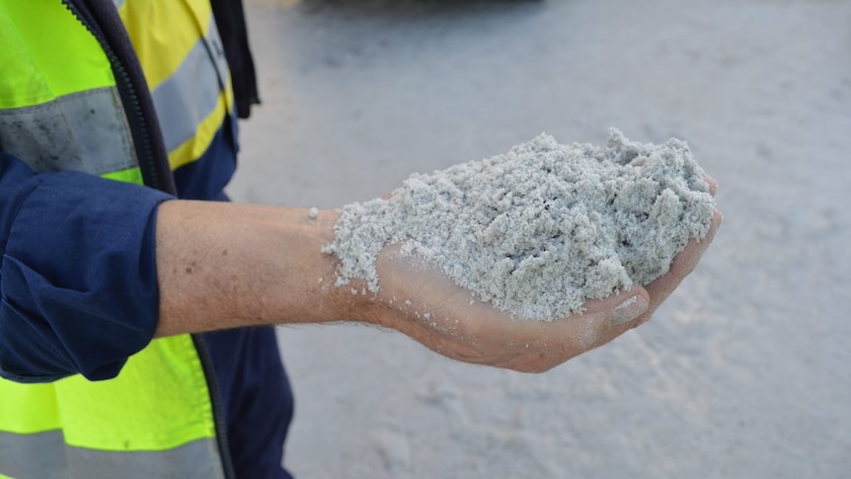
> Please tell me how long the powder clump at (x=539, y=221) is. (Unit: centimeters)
around 17.5cm
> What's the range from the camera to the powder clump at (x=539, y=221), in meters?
around 0.510m
